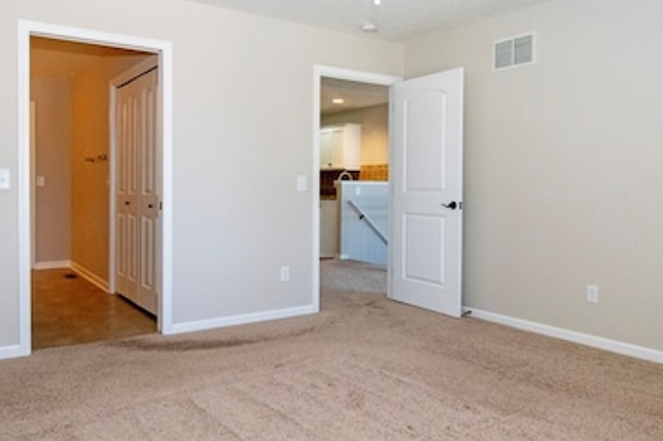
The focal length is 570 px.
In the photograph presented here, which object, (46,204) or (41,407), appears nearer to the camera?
(41,407)

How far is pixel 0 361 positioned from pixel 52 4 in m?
2.21

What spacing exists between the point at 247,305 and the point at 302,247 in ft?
2.19

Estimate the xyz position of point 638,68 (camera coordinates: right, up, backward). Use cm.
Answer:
(193, 95, -347)

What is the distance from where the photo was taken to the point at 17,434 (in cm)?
245

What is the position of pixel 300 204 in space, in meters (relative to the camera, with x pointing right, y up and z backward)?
(-0.25, 0.13, -4.68)

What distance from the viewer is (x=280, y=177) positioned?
4566mm

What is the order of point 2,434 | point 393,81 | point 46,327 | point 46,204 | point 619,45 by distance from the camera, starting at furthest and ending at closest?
point 46,204
point 393,81
point 46,327
point 619,45
point 2,434

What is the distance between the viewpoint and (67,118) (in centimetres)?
726

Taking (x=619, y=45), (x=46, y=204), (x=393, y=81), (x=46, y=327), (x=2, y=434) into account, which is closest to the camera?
(x=2, y=434)

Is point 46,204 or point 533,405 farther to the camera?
point 46,204

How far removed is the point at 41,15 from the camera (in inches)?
139

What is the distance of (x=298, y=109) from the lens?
15.2 ft

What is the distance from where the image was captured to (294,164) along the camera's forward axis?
4630 mm

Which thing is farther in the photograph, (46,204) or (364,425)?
(46,204)

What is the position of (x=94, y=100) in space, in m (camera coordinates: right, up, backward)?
(-2.55, 1.30, -6.13)

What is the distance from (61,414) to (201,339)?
53.2 inches

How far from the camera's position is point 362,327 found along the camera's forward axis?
426 centimetres

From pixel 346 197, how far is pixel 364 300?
297 centimetres

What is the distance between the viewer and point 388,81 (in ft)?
16.8

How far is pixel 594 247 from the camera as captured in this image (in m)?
3.76

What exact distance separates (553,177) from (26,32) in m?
3.60

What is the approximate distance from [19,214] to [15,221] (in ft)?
0.16
